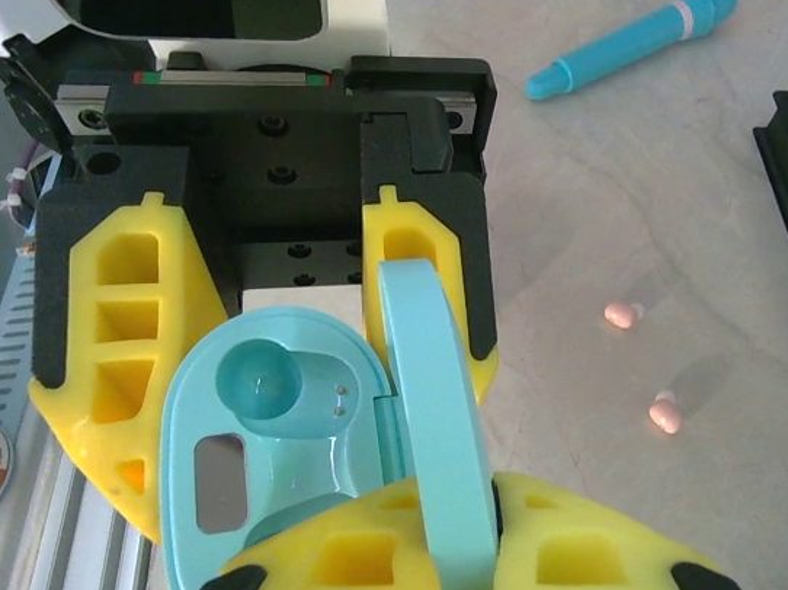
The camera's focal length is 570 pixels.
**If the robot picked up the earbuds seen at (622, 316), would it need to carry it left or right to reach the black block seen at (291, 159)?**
left

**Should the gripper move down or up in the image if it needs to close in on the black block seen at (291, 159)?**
up

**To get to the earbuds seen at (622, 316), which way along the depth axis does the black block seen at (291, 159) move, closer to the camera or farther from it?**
farther

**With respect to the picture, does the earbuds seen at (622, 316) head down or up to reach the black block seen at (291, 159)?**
up

